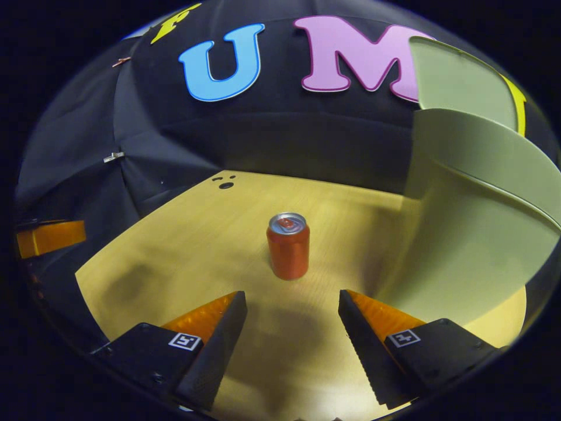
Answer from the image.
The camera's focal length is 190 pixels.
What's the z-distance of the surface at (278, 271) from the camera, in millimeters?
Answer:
296
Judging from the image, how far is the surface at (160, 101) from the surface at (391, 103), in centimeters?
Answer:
78.1
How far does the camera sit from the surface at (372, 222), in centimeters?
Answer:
41.7
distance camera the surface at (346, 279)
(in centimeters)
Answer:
28.9
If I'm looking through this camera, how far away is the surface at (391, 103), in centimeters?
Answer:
30.6
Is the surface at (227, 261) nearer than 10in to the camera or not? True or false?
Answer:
False
